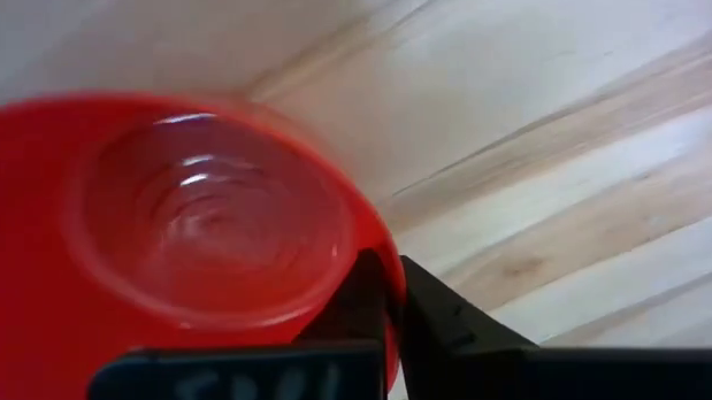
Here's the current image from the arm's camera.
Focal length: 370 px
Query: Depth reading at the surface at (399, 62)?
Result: The surface at (399, 62) sits about 10.6 cm away.
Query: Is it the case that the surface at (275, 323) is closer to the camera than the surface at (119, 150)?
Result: no
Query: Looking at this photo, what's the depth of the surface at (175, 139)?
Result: It's about 10.7 cm away.
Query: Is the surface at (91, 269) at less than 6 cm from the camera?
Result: no
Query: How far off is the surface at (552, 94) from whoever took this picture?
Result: Its depth is about 11.8 cm.
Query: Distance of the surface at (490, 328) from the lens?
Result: I'd say 6.4 cm.
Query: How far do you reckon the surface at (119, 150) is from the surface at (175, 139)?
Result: Roughly 1.6 cm in a straight line.
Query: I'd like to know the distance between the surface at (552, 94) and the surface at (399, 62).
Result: That's roughly 5.2 cm.
